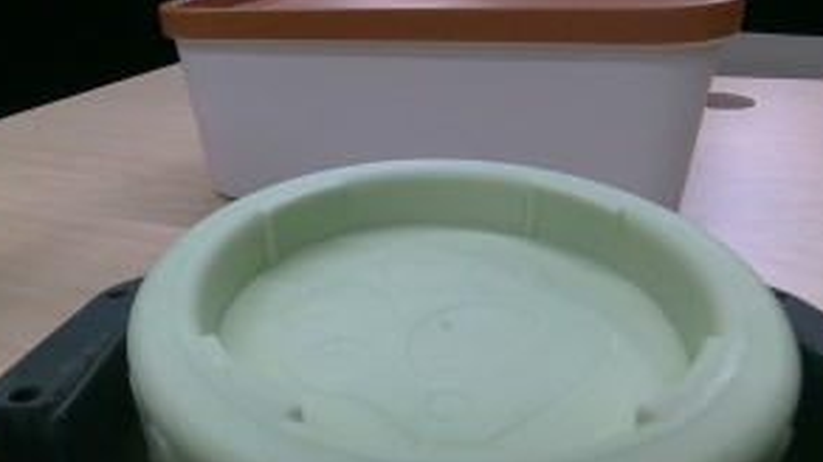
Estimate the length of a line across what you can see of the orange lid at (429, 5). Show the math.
True span ≈ 24.9 cm
Edges: (162, 5), (742, 5)
Span in the image = 742 − 162 = 580 px
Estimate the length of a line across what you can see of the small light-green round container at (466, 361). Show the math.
True span ≈ 6.9 cm
Edges: (133, 381), (796, 381)
Span in the image = 796 − 133 = 663 px
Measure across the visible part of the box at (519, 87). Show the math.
True span ≈ 22.9 cm
Edges: (190, 87), (708, 87)
Span in the image = 708 − 190 = 518 px
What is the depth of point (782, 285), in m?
0.23
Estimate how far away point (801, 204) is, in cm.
29.4
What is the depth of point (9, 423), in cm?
6.3
